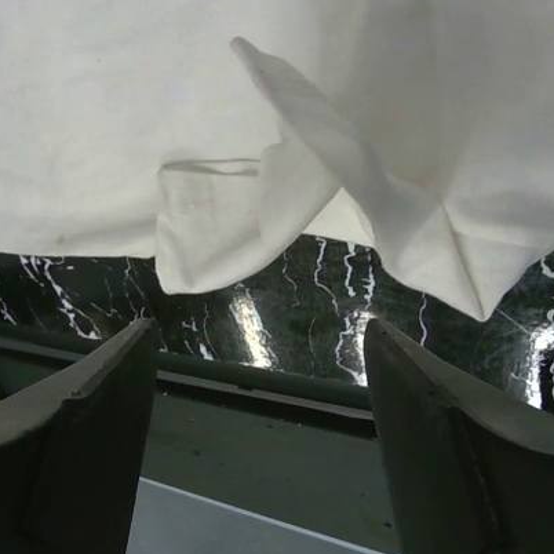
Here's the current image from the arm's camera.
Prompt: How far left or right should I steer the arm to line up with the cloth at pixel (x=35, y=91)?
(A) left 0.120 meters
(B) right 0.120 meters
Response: (A) left 0.120 meters

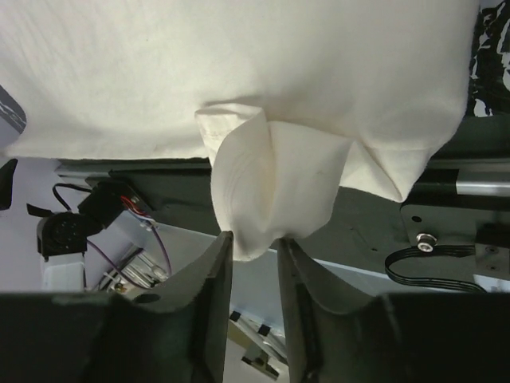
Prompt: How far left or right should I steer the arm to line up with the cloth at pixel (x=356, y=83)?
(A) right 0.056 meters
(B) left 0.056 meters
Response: (A) right 0.056 meters

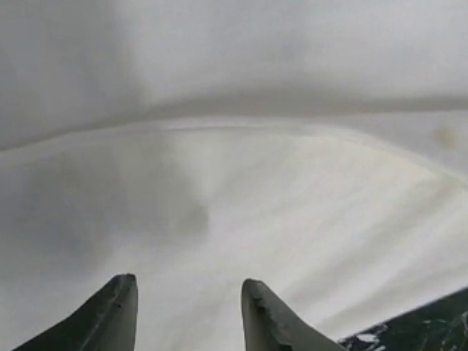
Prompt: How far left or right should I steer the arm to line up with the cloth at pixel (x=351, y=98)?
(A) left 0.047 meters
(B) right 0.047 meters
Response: (B) right 0.047 meters

